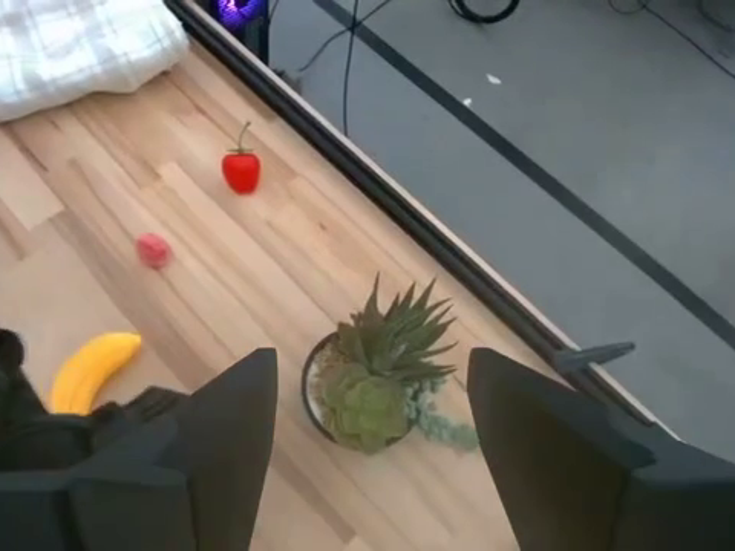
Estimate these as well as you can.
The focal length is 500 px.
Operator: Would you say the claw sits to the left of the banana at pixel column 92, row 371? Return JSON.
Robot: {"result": false}
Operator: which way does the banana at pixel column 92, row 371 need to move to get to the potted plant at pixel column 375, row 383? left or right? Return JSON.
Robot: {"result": "right"}
